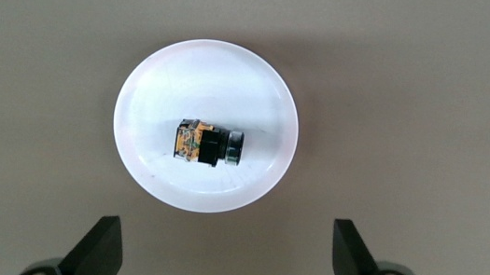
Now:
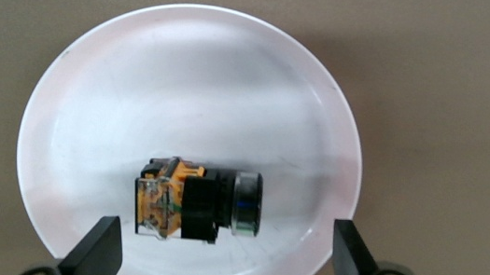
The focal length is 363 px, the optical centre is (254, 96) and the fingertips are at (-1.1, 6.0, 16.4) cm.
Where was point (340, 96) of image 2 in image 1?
[288, 95]
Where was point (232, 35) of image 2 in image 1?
[235, 57]
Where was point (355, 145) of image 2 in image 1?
[295, 122]
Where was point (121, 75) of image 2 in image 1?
[172, 71]
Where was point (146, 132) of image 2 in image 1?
[182, 104]
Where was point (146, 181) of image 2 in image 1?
[182, 129]
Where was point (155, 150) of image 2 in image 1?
[186, 114]
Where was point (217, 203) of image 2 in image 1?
[219, 145]
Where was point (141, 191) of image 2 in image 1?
[179, 134]
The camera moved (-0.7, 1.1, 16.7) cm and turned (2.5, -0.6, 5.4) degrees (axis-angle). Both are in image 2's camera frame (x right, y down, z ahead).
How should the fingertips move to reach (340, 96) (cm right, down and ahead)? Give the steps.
Same point in image 1: (288, 95)
Lens distortion: small
With the camera's turn undone = (288, 95) rotated by (-2.5, 0.6, -5.4) degrees = (292, 107)
Shift in x = 292 − 340 = -48 px
Pixels from centre = 292 − 254 = 38 px
Depth = (focal length × move right − pixels from centre × move ahead) / shift = (363 × (-0.7) − 38 × 16.7) / (-48) = (-254.1 − 634.6) / (-48) = -888.7 / (-48) = 18.5 cm
Right of the camera = (x − centre x) × depth / focal length = (340 − 254) × 18.5 / 363 = 4.4 cm
Down from the camera = (y − centre y) × depth / focal length = (96 − 96) × 18.5 / 363 = 0.0 cm
Offset = (right, down, depth) − fingertips = (4.4, 0.0, 18.5) − (-1.1, 6.0, 16.4) = (5.5, -6.0, 2.1) cm
If I closed now, would that point be between the fingertips? no
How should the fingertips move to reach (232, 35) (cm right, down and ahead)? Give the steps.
Same point in image 1: (235, 57)
Lens distortion: small
With the camera's turn undone = (235, 57) rotated by (-2.5, 0.6, -5.4) degrees = (236, 75)
Shift in y = 75 − 35 = 40 px
Pixels from centre = 75 − 96 = -21 px
Depth = (focal length × move down − pixels from centre × move ahead) / shift = (363 × 1.1 − (-21) × 16.7) / 40 = (399.3 − (-350.7)) / 40 = 750 / 40 = 18.8 cm
Right of the camera = (x − centre x) × depth / focal length = (232 − 254) × 18.8 / 363 = -1.1 cm
Down from the camera = (y − centre y) × depth / focal length = (35 − 96) × 18.8 / 363 = -3.2 cm
Offset = (right, down, depth) − fingertips = (-1.1, -3.2, 18.8) − (-1.1, 6.0, 16.4) = (0.0, -9.2, 2.4) cm
If I closed now, would that point be between the fingertips? no
